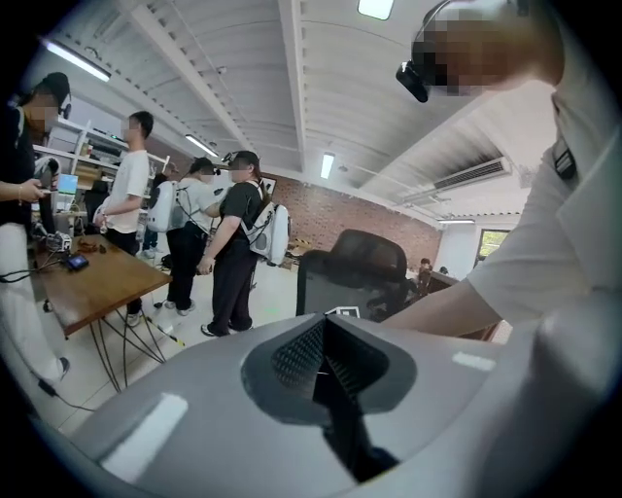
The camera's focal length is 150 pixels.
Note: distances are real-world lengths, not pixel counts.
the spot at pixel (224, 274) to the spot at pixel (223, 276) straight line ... 2.2 cm
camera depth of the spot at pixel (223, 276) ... 116.9 cm
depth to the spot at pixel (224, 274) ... 116.8 cm
